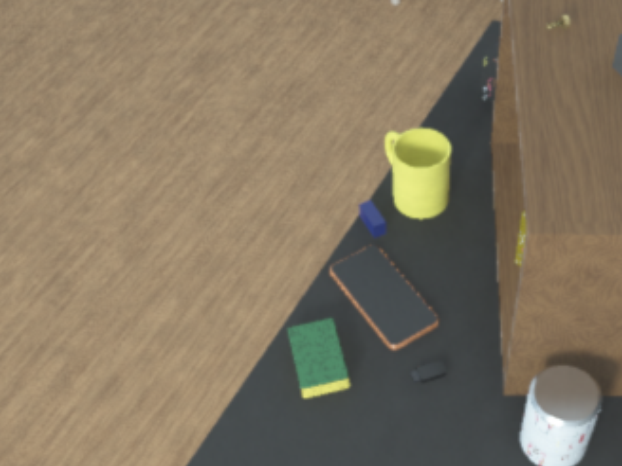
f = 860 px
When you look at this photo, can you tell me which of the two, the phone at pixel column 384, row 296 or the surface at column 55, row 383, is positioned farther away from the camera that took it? Farther: the surface at column 55, row 383
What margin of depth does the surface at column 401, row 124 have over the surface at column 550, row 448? Depth difference is 1770mm.
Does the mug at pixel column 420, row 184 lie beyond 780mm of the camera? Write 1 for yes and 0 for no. 1
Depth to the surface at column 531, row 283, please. Somewhere near 811mm.
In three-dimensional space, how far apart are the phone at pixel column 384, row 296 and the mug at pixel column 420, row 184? My estimate is 155mm.
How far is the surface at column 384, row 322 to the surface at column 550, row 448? That's roughly 268mm.
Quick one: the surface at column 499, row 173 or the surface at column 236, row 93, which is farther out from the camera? Farther: the surface at column 236, row 93
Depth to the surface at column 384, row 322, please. The camera is 1052mm from the surface at column 384, row 322.
